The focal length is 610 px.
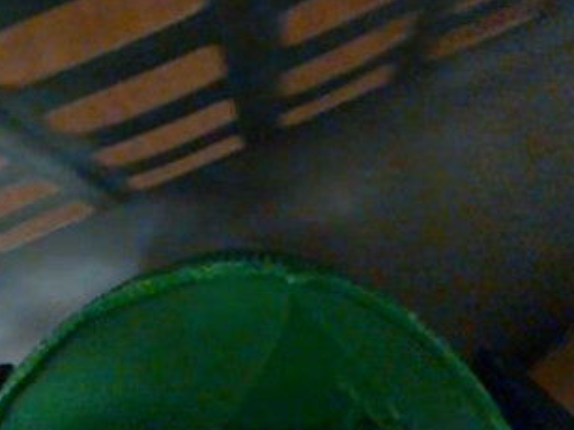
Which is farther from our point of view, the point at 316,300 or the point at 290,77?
the point at 290,77

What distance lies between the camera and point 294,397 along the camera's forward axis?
68mm

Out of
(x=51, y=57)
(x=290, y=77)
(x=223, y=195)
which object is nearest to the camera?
(x=51, y=57)

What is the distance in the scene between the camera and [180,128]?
0.11m

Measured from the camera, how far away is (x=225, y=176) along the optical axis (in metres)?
0.14

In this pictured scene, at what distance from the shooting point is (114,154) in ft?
0.34

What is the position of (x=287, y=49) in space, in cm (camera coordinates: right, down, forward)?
(0.0, -2.6, 9.4)

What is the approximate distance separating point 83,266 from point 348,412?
98mm

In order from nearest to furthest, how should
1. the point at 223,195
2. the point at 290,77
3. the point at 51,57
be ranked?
the point at 51,57 → the point at 290,77 → the point at 223,195

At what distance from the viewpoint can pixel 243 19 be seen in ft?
0.26

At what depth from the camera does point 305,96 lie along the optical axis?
0.12 meters

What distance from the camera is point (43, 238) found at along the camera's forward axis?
134 mm

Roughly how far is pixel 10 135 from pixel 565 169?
129 mm

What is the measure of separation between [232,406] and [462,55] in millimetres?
106

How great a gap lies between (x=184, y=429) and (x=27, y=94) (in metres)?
0.04

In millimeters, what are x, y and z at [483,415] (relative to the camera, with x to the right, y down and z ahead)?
(21, 22, 70)

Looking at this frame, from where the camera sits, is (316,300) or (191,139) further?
(191,139)

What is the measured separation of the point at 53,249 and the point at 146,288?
83 mm

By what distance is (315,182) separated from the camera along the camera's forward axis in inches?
5.91

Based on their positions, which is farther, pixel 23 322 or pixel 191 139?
pixel 23 322

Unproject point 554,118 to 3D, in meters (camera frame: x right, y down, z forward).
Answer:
(0.065, -0.024, 0.153)

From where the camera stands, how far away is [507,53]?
0.487 ft

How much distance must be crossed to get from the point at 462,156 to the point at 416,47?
40 millimetres
